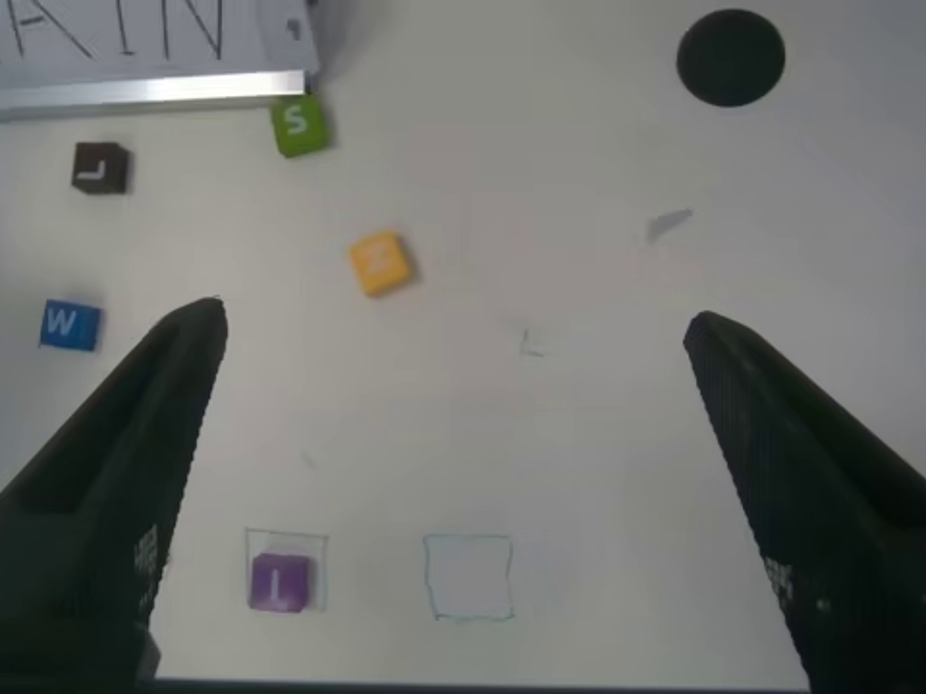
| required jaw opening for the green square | 3.1 cm |
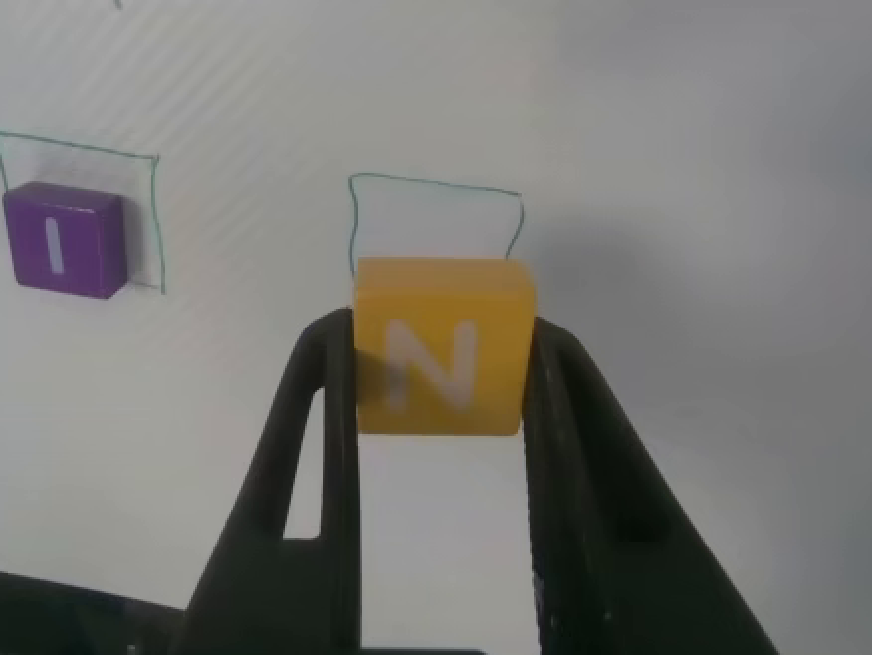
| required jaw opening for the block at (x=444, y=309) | 3.0 cm |
